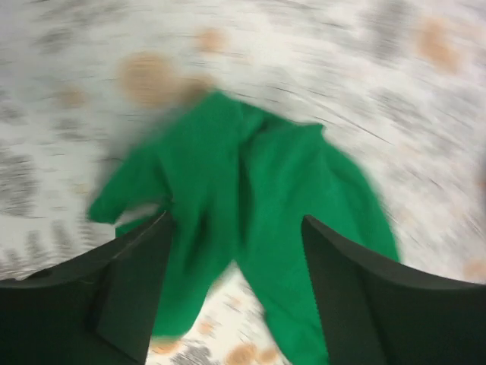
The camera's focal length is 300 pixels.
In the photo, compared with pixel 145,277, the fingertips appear higher.
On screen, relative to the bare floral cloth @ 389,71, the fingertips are lower.
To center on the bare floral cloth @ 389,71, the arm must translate right.
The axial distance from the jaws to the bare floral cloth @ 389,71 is 184 mm.
